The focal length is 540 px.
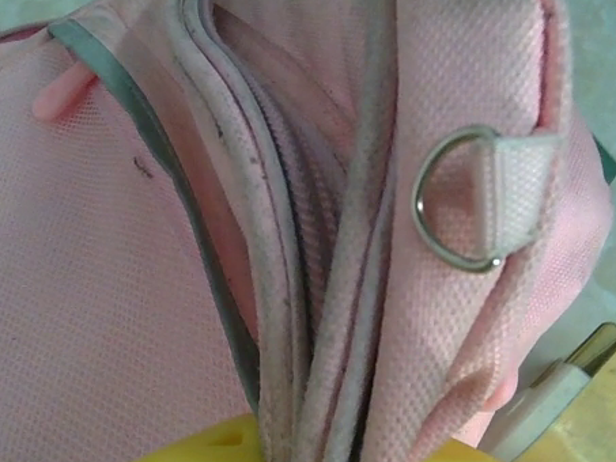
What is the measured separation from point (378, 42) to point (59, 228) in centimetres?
13.1

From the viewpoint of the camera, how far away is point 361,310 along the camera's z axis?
0.07 meters

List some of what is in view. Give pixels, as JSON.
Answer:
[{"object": "metal D-ring", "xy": [471, 199]}]

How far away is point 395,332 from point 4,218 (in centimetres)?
16.0

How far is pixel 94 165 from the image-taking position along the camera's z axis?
175mm

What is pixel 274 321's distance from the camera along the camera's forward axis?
2.92 inches

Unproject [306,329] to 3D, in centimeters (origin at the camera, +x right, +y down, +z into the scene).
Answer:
(0.0, 1.4, 7.4)

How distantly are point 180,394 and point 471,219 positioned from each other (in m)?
0.10

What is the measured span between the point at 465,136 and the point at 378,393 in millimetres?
31

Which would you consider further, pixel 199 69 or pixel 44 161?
pixel 44 161

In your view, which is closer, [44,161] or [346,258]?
[346,258]

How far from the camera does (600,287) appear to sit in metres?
0.29

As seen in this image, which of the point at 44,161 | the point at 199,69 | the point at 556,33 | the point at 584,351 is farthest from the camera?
the point at 584,351

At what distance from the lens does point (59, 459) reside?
13.3cm

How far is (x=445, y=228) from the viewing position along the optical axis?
62mm

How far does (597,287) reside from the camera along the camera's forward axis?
0.961 feet

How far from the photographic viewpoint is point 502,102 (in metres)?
0.06

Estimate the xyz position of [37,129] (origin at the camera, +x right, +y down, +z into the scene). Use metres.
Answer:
(-0.095, -0.036, 0.189)
